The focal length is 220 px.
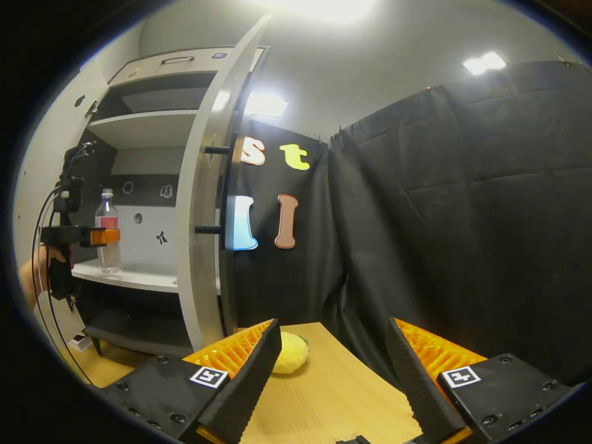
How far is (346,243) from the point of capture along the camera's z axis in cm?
108.4

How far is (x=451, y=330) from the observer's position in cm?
56.2

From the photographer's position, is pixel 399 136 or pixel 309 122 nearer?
pixel 399 136

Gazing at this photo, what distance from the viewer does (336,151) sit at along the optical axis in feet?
4.172

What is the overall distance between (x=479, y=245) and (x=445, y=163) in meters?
0.389

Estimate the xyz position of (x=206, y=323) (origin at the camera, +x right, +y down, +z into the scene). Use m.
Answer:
(-0.132, 0.157, 0.253)

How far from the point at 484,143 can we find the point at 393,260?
69.9 centimetres

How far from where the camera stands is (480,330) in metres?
0.457

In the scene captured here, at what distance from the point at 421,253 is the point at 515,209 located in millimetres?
434

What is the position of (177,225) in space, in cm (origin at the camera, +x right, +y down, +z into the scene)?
(-11.9, 0.3, 19.2)

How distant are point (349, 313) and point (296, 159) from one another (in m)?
1.024

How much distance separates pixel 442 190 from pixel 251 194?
0.821m

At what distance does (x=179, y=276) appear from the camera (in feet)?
0.636

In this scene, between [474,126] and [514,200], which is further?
[474,126]

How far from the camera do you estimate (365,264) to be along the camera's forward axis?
98.6cm

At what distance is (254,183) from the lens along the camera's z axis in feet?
3.269

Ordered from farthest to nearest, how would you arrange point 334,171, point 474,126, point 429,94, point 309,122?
point 309,122
point 334,171
point 429,94
point 474,126

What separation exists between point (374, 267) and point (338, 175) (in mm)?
625

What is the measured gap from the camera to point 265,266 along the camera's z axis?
0.968 meters

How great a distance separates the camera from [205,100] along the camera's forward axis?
20.5 centimetres

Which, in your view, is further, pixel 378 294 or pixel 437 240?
pixel 378 294

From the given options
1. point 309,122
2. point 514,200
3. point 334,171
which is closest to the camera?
point 514,200

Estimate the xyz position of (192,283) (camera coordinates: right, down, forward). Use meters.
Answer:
(-0.113, 0.072, 0.202)
